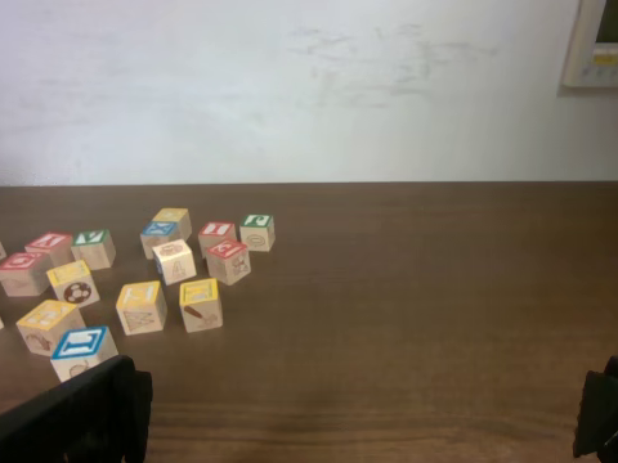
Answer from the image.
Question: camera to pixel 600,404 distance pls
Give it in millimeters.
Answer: 81 millimeters, roughly.

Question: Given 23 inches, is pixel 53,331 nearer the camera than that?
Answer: yes

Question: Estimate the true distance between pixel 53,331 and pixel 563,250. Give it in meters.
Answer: Around 0.501 meters.

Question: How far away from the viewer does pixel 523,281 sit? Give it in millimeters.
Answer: 403 millimeters, roughly.

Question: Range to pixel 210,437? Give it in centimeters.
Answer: Estimated at 27.5 centimeters.

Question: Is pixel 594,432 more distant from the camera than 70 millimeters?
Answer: yes

